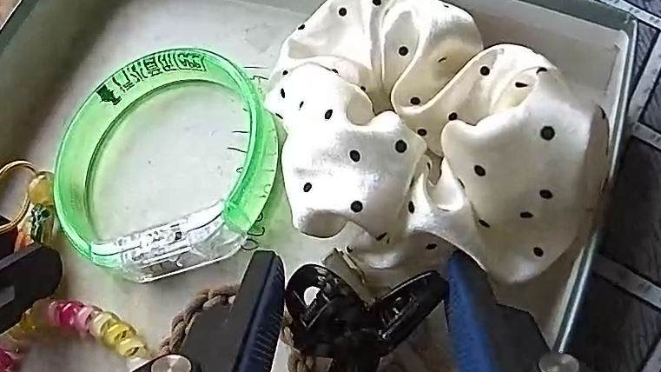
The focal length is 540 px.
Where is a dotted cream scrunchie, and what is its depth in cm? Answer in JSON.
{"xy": [430, 141], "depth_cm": 11.7}
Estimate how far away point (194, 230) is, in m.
0.139
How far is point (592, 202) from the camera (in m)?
0.097
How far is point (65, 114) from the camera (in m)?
0.187
